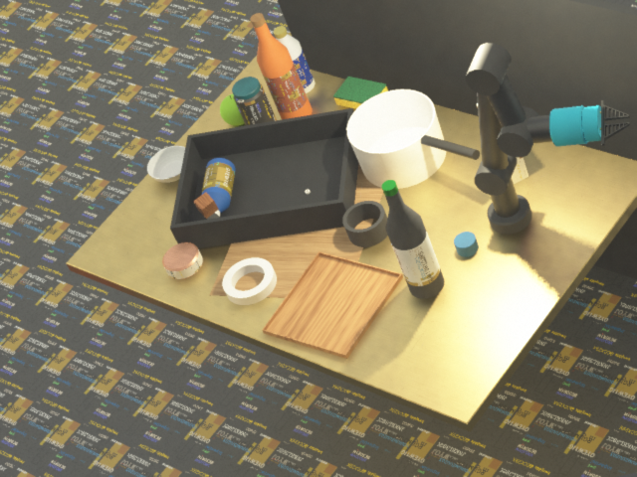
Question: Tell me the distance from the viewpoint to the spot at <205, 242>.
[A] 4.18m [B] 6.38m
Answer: A

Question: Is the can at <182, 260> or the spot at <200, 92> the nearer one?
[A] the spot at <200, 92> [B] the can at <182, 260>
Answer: B

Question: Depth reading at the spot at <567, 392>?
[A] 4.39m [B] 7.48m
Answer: A

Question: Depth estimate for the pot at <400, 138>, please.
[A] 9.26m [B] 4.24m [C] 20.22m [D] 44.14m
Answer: B

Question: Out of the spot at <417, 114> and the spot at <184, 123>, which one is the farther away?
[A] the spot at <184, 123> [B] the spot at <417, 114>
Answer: A

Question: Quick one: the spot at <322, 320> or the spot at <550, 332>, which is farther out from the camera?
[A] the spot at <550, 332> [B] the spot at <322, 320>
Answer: A

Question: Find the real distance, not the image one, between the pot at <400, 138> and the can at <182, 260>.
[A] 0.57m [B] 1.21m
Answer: A

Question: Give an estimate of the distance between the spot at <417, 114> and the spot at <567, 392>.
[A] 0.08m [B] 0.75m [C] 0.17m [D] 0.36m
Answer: B

